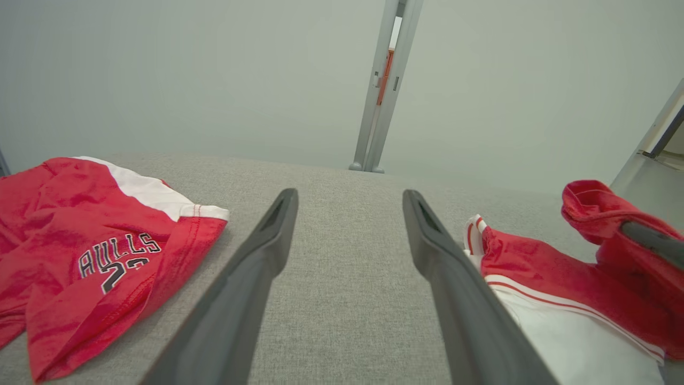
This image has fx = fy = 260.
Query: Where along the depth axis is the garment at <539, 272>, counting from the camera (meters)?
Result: The camera is 0.260 m from the garment at <539, 272>.
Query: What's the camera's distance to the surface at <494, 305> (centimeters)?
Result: Estimated at 6.1 cm.
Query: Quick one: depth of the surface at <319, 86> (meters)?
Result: Somewhere near 0.681 m.
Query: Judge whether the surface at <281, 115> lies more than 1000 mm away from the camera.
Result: no
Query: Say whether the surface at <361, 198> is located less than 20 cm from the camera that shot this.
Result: no
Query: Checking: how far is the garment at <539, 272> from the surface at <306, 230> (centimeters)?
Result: It's about 24.6 cm.
